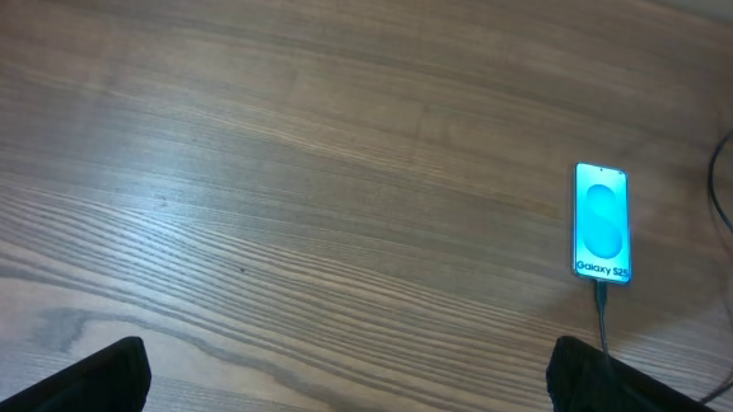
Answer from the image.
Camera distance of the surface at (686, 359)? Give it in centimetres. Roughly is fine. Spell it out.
Forty-eight centimetres
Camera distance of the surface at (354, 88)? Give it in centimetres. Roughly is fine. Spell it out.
Fifty-two centimetres
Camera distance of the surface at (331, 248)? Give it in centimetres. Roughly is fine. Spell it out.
Forty-five centimetres
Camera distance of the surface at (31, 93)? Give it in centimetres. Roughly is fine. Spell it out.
Forty-five centimetres
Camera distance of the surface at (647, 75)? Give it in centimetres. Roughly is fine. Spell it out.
Fifty-nine centimetres
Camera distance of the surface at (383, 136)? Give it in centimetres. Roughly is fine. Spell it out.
Fifty centimetres
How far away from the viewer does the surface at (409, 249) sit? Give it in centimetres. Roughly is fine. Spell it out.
Forty-seven centimetres
